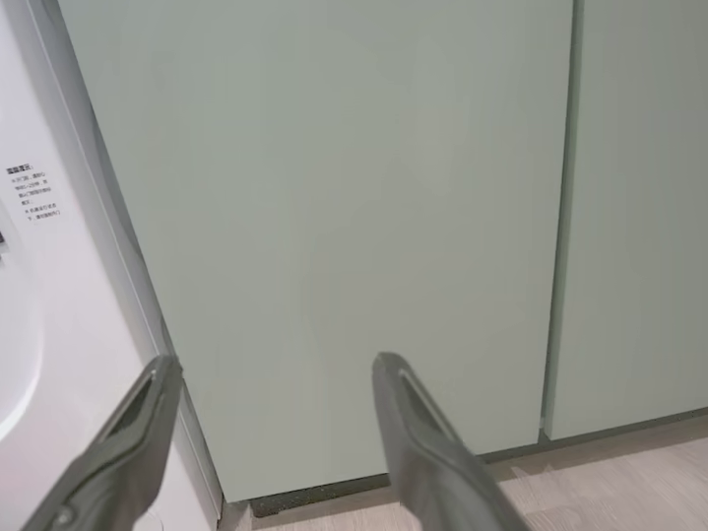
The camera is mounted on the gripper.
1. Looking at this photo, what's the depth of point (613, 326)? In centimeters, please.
60.7 cm
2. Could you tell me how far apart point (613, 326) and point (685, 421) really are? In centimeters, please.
31.8 cm
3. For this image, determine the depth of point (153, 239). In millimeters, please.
449 mm
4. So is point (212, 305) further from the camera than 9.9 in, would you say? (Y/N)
Y
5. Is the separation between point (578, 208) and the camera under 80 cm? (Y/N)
Y
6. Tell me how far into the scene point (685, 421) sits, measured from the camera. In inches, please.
31.0 in
